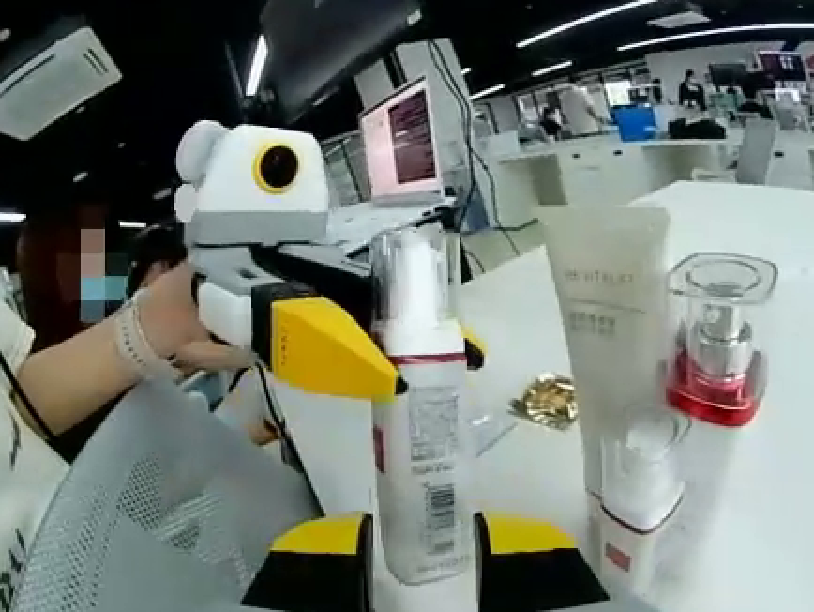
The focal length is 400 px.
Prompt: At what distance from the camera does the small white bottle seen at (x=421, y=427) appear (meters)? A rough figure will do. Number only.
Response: 0.12

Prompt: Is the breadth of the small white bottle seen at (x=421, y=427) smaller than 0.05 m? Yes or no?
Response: Yes

